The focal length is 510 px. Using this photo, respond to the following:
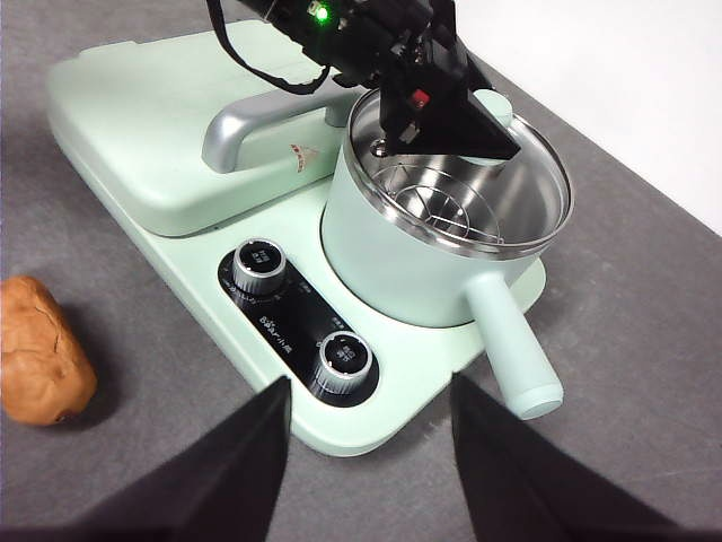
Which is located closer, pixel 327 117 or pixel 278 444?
pixel 278 444

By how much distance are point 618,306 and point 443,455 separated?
10.39 inches

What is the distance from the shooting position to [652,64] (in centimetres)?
61.5

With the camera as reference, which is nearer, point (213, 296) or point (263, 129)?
point (213, 296)

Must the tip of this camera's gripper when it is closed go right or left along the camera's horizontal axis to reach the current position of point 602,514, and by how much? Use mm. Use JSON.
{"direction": "right", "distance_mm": 30}

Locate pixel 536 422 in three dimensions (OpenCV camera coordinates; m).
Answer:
(0.132, 0.122, 0.404)

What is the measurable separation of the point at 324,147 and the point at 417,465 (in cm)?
24.7

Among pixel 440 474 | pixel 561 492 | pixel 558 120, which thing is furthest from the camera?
pixel 558 120

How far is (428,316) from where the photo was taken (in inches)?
13.64

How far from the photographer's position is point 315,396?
305 millimetres

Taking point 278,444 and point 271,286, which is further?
point 271,286

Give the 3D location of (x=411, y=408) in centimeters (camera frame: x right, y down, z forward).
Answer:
(2.6, 8.7, 32.0)

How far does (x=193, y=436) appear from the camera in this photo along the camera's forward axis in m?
0.328

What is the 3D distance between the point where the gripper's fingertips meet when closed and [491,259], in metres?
0.194

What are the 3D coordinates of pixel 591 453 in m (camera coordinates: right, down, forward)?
(0.174, 0.144, 0.401)

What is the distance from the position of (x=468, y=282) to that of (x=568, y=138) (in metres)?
0.471

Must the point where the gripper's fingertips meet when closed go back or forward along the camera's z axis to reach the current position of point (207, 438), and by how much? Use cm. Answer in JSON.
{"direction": "back", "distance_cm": 3.3}

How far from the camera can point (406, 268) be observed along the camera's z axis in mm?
314

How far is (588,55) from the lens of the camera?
66.2 cm

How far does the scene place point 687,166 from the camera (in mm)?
637

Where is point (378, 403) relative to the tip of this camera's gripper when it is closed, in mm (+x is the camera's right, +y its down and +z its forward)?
(4, 54, 192)

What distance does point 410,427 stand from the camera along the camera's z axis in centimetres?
37.3

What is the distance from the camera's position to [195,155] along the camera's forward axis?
13.76 inches

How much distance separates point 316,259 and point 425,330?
94mm

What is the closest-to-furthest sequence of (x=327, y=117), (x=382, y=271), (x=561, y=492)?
(x=561, y=492)
(x=382, y=271)
(x=327, y=117)

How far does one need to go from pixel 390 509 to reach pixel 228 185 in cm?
24.1

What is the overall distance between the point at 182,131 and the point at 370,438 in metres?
0.245
